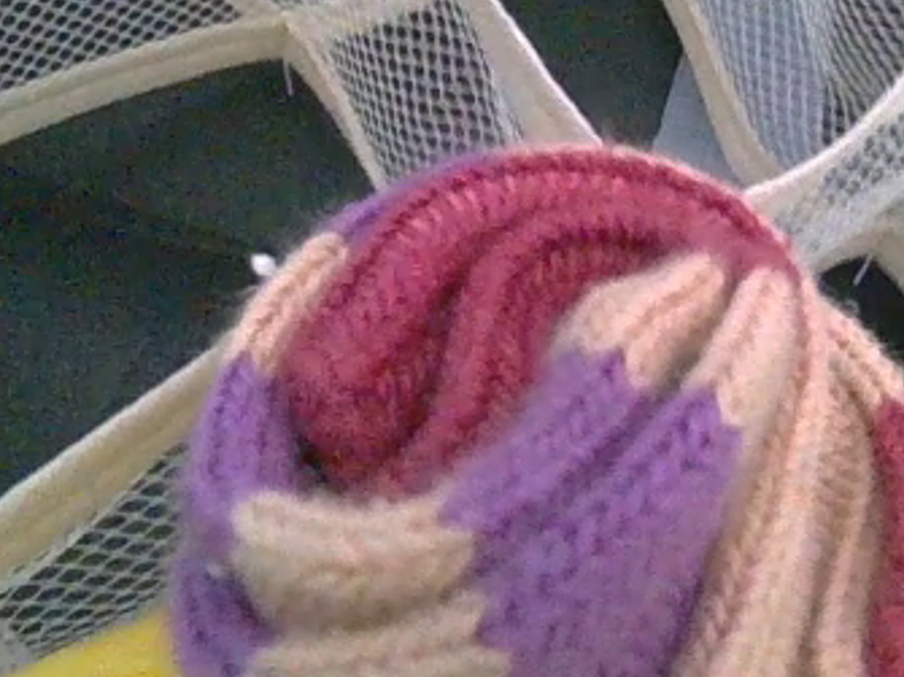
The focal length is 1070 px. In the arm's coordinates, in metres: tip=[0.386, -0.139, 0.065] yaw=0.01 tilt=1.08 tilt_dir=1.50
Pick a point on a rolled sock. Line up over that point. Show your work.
Rolled sock: pixel (559, 454)
Where the gripper would land: (577, 603)
Offset right in the image ≈ -0.007 m
Offset up in the image ≈ -0.002 m
Image right, in the arm's axes = (cos(yaw), sin(yaw)) = (cos(0.01), sin(0.01)) = (1.000, 0.010)
Image up, in the arm's axes = (-sin(yaw), cos(yaw)) = (-0.010, 1.000)
Move = offset right × image right + offset up × image up = -0.007 × (1.000, 0.010) + (-0.002) × (-0.010, 1.000) = (-0.007, -0.002) m
Target = tip + move = (0.386, -0.139) + (-0.007, -0.002) = (0.379, -0.141) m
Distance to move = √((-0.007)² + (-0.002)²) = 0.007 m
Lined up to begin with (within 0.02 m)? 0.007 < 0.02, so yes
